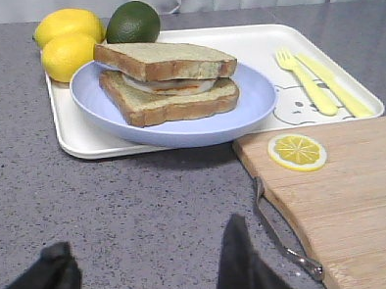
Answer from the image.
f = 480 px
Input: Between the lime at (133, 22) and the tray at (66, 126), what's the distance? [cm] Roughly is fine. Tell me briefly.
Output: Approximately 18 cm.
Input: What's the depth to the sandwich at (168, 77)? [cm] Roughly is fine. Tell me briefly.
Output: Its depth is about 48 cm.
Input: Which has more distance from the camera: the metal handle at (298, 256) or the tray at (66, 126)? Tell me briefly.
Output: It would be the tray.
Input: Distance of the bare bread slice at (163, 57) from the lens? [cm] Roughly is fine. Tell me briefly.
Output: It's about 49 cm away.
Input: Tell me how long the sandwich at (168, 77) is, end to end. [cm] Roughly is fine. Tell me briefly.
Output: Around 15 cm, longest side.
